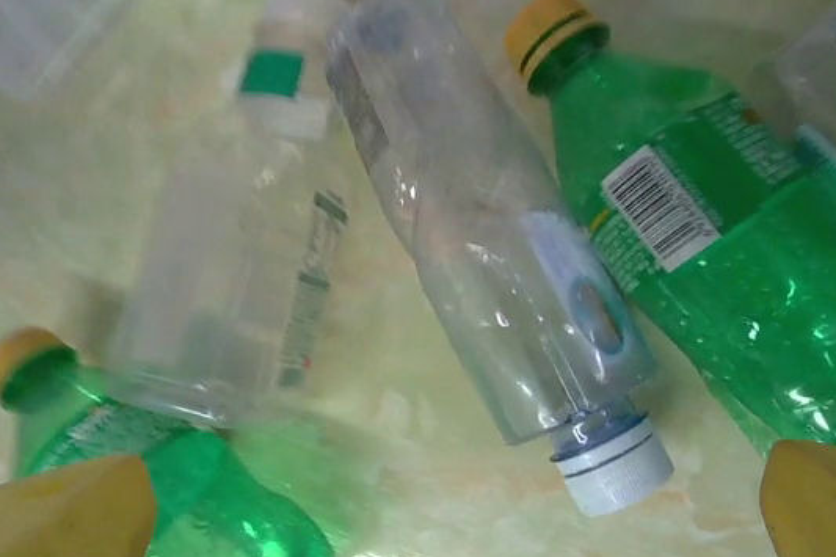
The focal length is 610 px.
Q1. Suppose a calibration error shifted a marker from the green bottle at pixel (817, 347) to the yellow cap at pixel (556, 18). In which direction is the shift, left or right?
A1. left

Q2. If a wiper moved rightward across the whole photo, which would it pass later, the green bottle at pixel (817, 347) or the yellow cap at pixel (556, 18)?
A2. the green bottle

